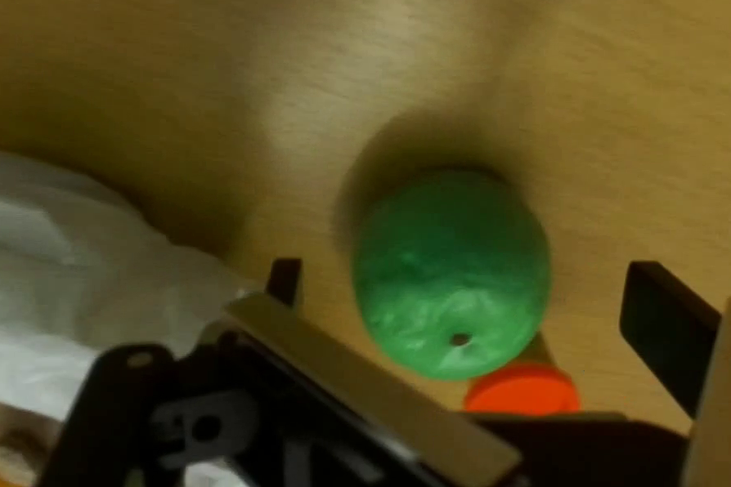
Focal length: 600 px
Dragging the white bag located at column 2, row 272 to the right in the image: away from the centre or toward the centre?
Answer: Toward the centre.
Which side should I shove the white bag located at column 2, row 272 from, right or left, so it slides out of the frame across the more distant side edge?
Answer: Left.
